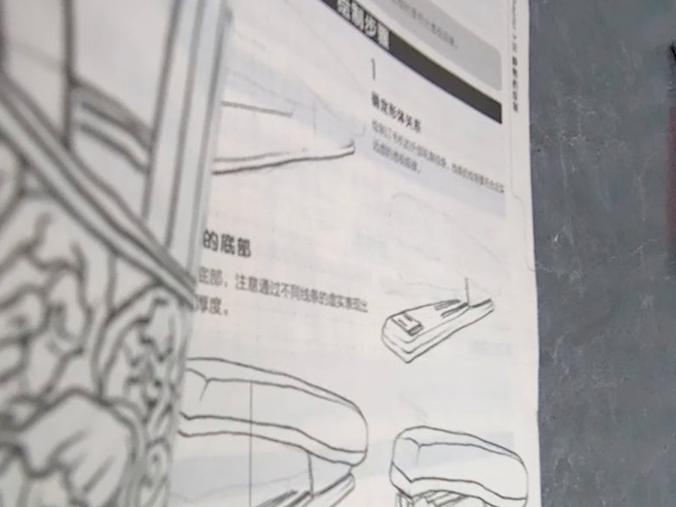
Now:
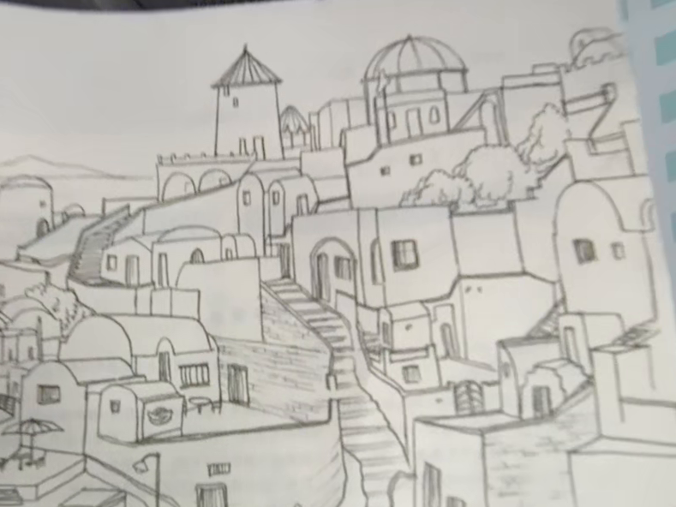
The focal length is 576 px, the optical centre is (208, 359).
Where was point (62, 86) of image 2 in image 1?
out of view
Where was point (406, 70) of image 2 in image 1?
out of view
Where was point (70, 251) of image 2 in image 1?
out of view
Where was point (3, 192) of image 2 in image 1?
out of view
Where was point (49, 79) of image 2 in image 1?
out of view
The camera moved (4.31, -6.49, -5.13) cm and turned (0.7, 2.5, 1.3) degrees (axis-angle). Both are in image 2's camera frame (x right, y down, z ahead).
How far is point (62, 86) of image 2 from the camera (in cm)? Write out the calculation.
Same point in image 1: out of view, so can't triangulate
Estimated depth: about 16.5 cm
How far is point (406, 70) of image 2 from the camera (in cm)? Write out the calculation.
Same point in image 1: out of view, so can't triangulate
Estimated depth: about 15.8 cm
